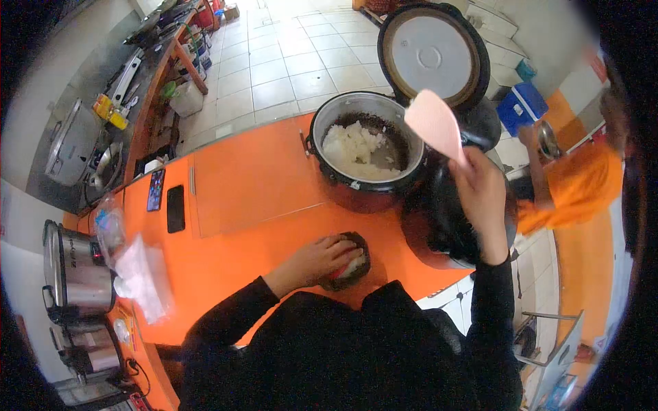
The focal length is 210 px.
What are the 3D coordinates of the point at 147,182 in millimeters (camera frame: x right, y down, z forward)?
(-681, -88, 651)

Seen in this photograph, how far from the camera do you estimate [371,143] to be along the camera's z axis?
52.1 centimetres

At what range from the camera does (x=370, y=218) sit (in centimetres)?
47.4

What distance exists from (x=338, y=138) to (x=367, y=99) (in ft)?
0.411

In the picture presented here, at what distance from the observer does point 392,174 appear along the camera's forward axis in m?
0.468

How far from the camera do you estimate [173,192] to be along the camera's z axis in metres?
0.633

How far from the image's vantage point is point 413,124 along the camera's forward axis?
0.268 metres

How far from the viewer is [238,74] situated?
1893mm

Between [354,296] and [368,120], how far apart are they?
452 mm

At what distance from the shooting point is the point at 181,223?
1.960 ft

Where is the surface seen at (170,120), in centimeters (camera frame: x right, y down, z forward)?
(-142.0, -82.1, 157.4)

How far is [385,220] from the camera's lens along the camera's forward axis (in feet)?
1.554

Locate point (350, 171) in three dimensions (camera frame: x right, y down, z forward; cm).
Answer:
(8.7, -8.3, 52.1)

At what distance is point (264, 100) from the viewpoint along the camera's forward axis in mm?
1731

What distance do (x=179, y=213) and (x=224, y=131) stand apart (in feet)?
1.136
